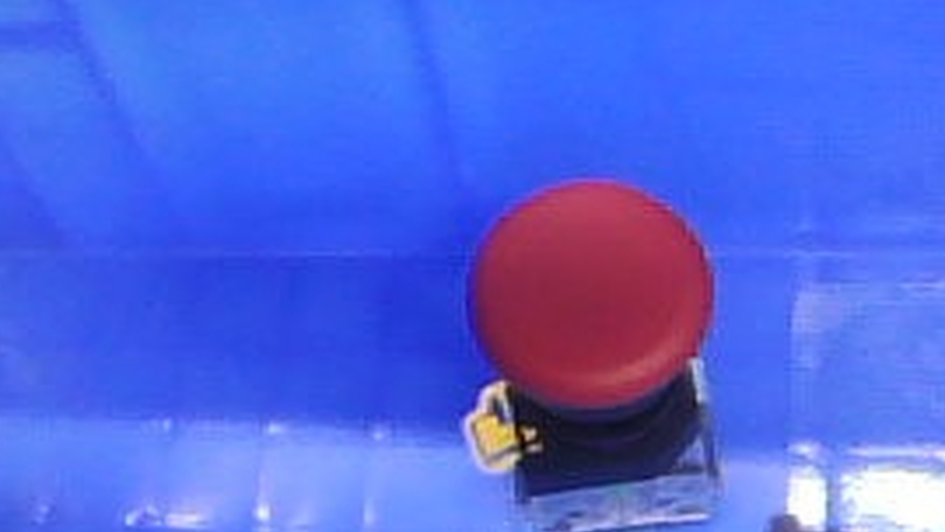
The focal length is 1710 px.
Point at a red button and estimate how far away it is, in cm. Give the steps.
Location: (589, 281)
Edge pixels: (495, 359), (690, 229)
Apparent size = sqrt((690 - 495)^2 + (359 - 229)^2) = 234 px
True size: about 3.6 cm
Distance from the camera = focal length * true size / apparent size = 1710 * 3.6 / 234 = 26.3 cm
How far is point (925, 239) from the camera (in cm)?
32.6
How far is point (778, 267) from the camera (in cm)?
33.4
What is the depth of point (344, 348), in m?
0.347
